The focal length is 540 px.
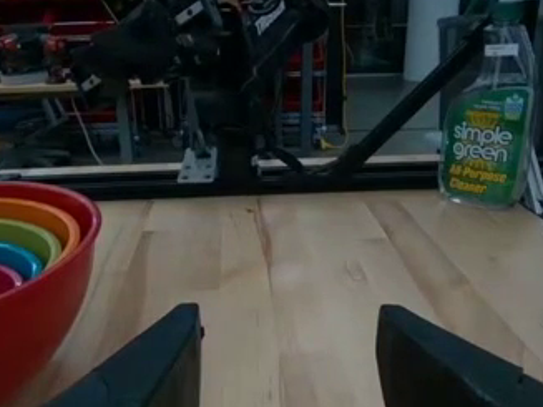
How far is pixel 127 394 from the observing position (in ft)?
0.214

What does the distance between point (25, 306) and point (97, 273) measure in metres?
0.261

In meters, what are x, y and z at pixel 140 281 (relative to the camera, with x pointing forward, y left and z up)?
(0.519, 0.129, -0.077)

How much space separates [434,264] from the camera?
545 mm

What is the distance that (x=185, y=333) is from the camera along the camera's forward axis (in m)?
0.087

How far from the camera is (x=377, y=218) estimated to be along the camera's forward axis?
0.668m

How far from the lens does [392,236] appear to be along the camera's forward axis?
0.612m

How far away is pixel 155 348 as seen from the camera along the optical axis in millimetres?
81

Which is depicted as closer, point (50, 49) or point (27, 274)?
point (27, 274)

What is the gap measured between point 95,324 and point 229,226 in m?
0.238

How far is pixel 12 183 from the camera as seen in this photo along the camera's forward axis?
44.8cm

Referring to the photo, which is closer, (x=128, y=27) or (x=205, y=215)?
(x=128, y=27)

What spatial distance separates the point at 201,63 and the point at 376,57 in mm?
5199

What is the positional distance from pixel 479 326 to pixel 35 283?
13.31 inches

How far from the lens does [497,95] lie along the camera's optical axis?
656mm

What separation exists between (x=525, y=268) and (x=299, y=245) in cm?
22.8

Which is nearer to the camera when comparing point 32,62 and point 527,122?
point 527,122

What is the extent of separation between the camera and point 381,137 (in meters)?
0.751

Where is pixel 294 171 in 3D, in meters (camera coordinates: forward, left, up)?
(0.808, -0.033, 0.046)

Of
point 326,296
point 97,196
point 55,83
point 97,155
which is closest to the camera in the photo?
point 326,296

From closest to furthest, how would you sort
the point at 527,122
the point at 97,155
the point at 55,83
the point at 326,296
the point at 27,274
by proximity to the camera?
the point at 27,274 → the point at 326,296 → the point at 527,122 → the point at 55,83 → the point at 97,155

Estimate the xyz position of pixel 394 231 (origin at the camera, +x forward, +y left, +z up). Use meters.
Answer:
(0.627, -0.141, -0.034)

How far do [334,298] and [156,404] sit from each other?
425mm
